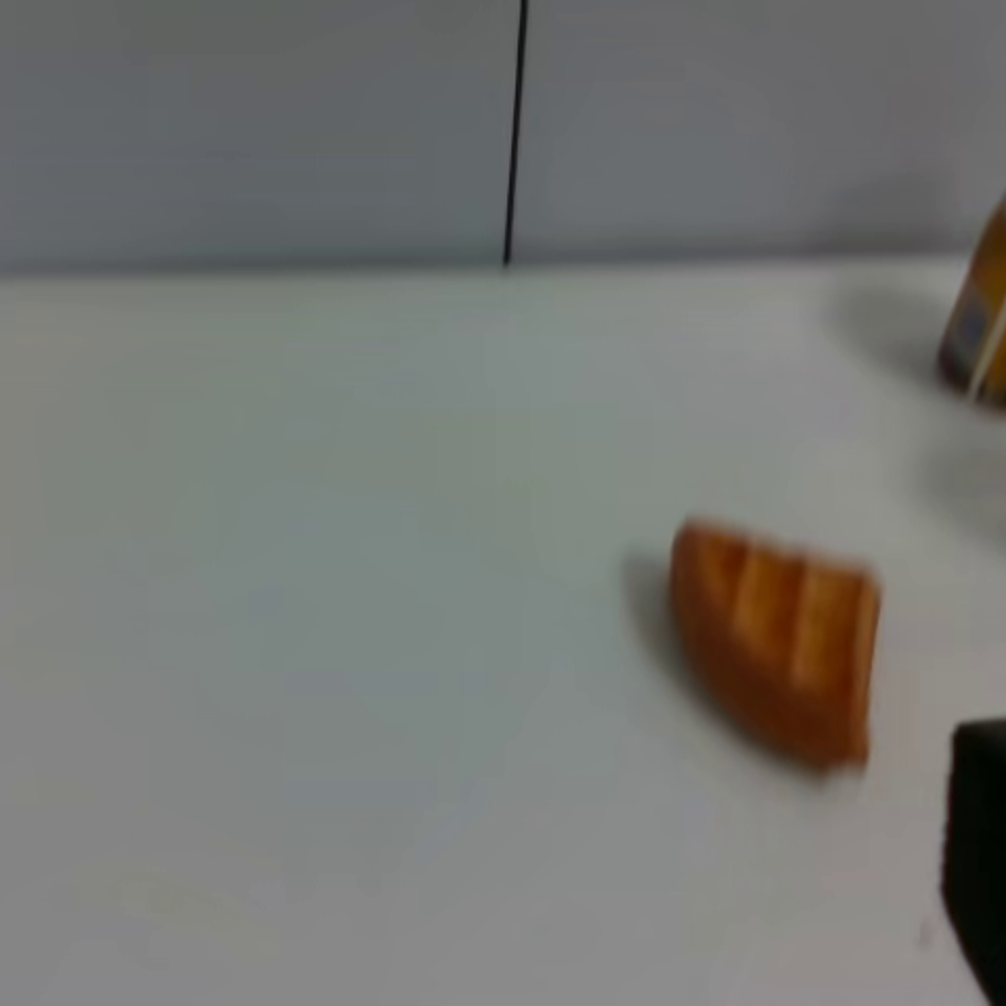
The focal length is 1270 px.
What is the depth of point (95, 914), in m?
0.36
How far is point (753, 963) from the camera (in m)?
0.36
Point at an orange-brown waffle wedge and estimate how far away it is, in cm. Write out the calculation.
Position in the image: (778, 623)
Endpoints: (762, 738), (778, 545)
Size in pixels = √((778 - 762)² + (738 - 545)²) = 194 px
True size ≈ 6.9 cm
Depth = focal length · true size / size in pixels = 1270 · 6.9 / 194 = 45.2 cm
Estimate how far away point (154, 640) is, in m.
0.45
